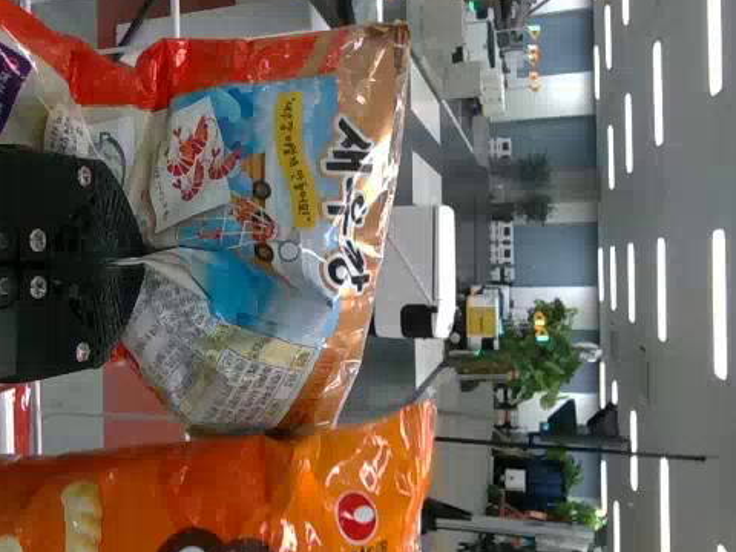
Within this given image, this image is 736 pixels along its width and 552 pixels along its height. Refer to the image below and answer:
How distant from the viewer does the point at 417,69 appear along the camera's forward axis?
559.5cm

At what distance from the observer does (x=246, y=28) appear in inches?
64.43

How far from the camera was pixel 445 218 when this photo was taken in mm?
3233

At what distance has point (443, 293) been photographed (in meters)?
3.19

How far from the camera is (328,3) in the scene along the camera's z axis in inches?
50.95

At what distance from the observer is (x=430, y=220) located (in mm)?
3192

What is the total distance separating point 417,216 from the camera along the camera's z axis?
3219 millimetres
